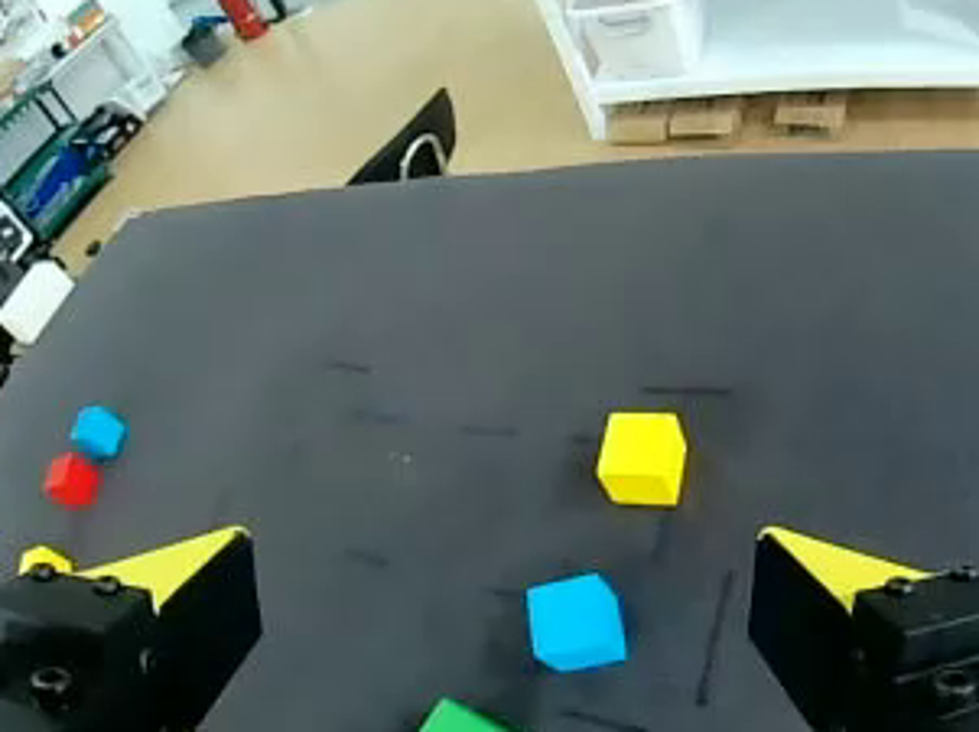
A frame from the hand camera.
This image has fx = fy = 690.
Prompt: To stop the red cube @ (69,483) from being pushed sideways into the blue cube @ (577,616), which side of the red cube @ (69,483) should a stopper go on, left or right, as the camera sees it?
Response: right

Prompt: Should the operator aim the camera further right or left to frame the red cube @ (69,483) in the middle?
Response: left

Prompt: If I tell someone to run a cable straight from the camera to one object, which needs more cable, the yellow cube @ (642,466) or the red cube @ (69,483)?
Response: the red cube

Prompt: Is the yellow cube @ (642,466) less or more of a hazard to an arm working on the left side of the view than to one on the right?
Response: less

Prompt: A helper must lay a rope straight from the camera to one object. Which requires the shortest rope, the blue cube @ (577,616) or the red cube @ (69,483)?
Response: the blue cube

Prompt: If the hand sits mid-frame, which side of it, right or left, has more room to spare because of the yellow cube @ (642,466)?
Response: left

